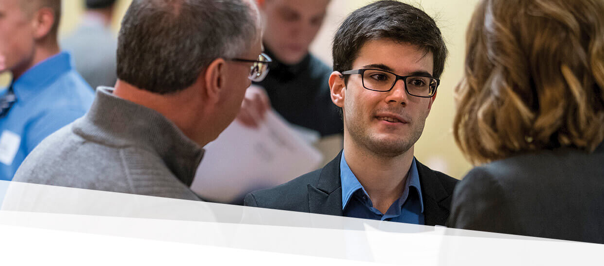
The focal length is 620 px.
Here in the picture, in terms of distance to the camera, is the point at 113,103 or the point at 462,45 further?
the point at 113,103

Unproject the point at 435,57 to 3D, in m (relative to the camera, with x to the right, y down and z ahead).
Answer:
(0.42, -0.24, 1.95)

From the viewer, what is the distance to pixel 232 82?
227cm

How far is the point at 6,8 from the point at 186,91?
3.46ft

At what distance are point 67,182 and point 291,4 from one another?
3.48 feet

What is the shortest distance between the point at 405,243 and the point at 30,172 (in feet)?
4.82

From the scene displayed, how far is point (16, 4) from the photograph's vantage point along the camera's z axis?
2.73m

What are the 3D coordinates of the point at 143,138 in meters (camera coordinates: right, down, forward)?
(-0.57, 0.02, 2.27)

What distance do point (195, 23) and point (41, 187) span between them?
889 millimetres

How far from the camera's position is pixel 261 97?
7.52 feet

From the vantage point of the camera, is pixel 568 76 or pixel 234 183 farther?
pixel 234 183

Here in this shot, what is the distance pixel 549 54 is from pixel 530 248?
63cm

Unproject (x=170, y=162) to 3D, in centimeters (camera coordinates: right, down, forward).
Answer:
(-48, 11, 227)

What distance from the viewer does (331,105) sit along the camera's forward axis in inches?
82.9

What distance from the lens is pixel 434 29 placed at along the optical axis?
198cm

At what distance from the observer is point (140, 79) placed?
2309 millimetres

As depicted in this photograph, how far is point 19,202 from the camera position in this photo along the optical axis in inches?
100

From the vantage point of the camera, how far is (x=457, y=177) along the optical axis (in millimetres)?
1983

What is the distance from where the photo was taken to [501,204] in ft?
6.28

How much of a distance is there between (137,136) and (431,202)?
3.52 feet

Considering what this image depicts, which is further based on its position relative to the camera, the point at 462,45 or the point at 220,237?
the point at 220,237
